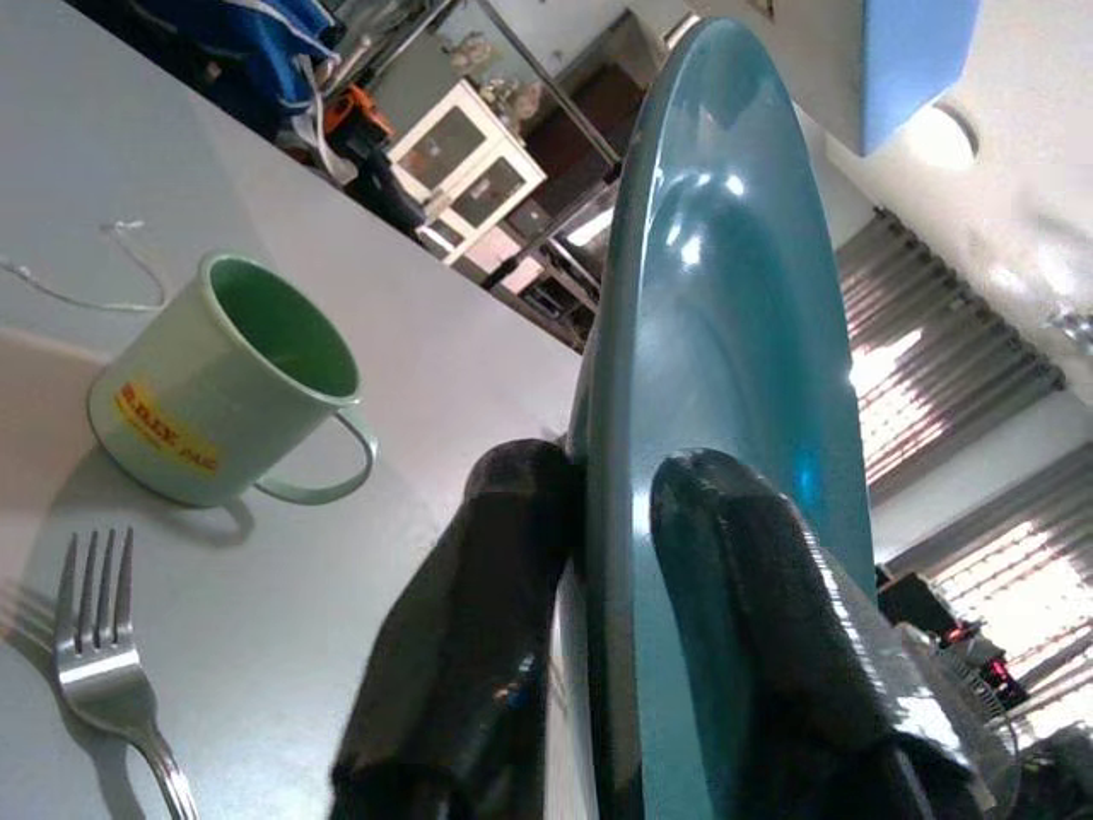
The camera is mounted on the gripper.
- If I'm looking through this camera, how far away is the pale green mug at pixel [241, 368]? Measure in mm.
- Roughly 259 millimeters.
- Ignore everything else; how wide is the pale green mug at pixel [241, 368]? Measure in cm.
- That'd be about 11.3 centimeters.
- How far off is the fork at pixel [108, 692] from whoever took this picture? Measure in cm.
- The fork at pixel [108, 692] sits about 21.0 centimeters away.
